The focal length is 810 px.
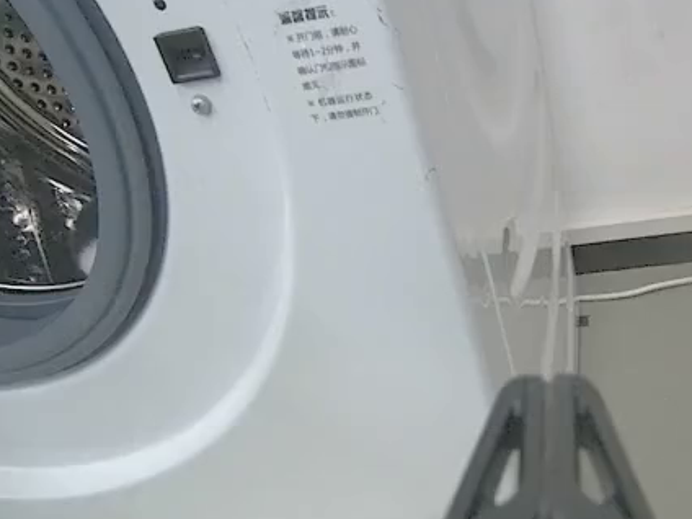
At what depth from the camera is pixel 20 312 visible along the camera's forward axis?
0.581 meters

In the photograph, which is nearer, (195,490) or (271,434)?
(271,434)

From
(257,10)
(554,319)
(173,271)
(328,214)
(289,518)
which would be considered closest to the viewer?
(257,10)

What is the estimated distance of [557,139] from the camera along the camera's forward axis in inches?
34.50

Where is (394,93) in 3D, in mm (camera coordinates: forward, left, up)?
(343, -20, 68)

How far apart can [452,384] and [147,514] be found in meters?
0.240

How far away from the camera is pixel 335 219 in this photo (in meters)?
0.382

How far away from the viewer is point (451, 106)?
1.322ft

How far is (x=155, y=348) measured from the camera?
48.5 centimetres

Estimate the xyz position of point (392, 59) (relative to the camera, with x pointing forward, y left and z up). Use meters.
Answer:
(0.336, -0.019, 0.080)

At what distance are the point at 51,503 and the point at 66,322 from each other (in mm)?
146

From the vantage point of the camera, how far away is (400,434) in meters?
0.447

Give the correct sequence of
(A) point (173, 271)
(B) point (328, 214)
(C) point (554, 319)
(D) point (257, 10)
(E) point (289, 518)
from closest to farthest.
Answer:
(D) point (257, 10) < (B) point (328, 214) < (A) point (173, 271) < (E) point (289, 518) < (C) point (554, 319)

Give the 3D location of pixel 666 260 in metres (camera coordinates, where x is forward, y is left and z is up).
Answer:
(0.909, -0.376, 0.004)

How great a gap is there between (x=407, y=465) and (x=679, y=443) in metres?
0.369

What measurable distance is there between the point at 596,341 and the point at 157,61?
614 millimetres

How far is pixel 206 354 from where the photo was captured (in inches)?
18.70

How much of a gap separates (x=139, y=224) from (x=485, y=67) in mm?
227

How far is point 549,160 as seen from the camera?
79.2cm

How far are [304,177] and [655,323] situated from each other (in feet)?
1.979

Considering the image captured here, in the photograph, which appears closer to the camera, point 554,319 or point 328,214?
point 328,214

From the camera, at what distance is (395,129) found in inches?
13.78

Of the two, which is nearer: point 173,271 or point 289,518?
point 173,271
